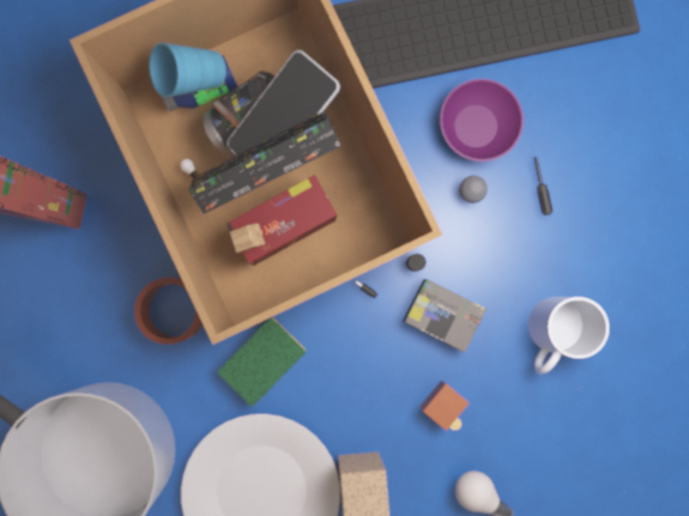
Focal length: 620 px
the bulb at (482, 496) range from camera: 33 inches.
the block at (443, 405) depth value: 34 inches.
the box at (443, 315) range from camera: 34 inches.
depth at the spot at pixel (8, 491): 30 inches.
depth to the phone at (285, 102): 30 inches.
